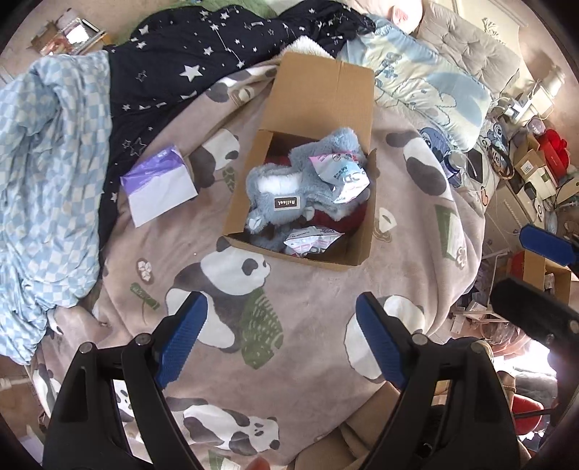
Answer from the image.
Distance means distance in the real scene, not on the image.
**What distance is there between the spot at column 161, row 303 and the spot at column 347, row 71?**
66.2 centimetres

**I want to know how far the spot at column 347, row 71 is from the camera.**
38.5 centimetres

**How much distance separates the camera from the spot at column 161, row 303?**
41.4 centimetres

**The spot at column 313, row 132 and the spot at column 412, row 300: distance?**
39.3 centimetres

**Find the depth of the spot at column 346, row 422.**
34.5 centimetres

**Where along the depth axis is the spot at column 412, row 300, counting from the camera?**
39.1 centimetres

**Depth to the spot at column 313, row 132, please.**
40.1 centimetres

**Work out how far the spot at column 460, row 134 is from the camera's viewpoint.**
43.1 centimetres

